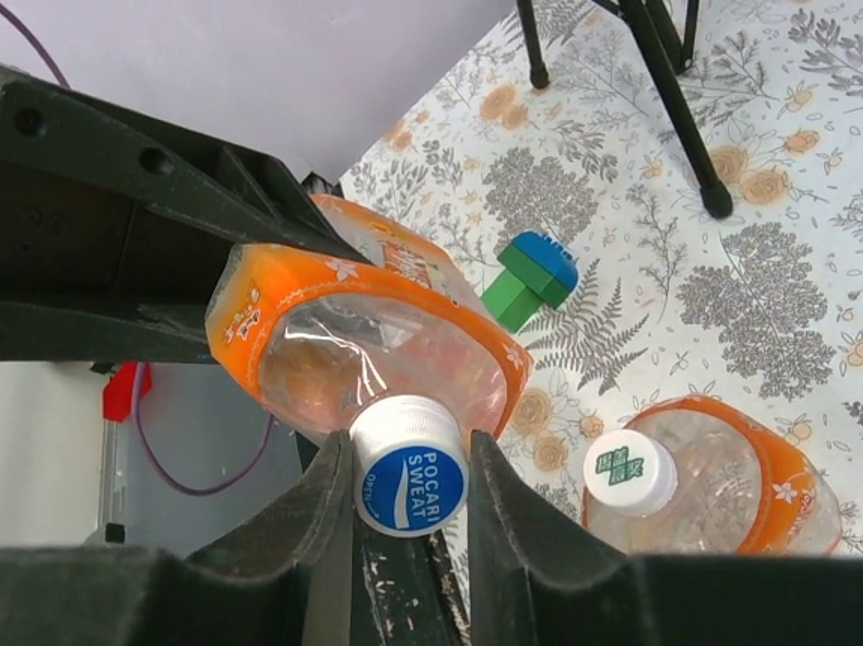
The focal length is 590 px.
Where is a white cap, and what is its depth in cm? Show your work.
Position in the image: (408, 439)
Endpoints: (404, 395), (415, 535)
Size in pixels = sqrt((415 - 404)^2 + (535 - 395)^2) = 140 px
True size ≈ 3.4 cm
Distance from the camera = focal length * true size / size in pixels = 590 * 3.4 / 140 = 14.3 cm
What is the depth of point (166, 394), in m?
0.92
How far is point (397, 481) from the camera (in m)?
0.14
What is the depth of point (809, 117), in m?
0.42
